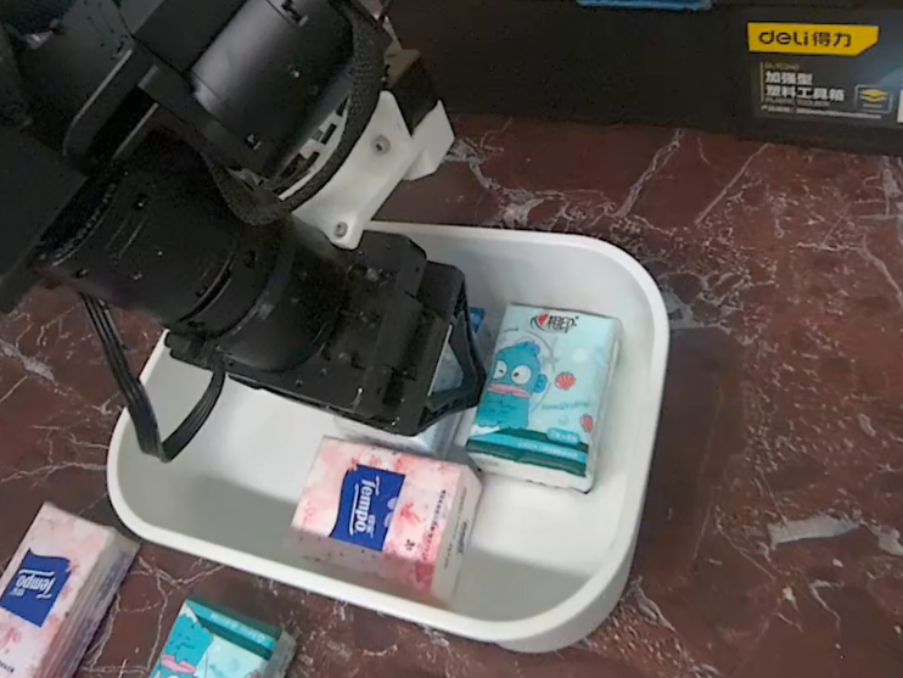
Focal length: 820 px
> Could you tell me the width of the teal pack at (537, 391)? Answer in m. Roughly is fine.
0.05 m, roughly.
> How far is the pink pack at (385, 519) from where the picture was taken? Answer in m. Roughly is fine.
Looks like 0.36 m.
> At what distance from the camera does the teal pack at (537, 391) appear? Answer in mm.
367 mm or so.
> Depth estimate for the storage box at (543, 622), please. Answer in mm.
Maybe 278 mm.
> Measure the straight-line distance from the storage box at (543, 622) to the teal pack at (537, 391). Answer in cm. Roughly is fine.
About 11 cm.
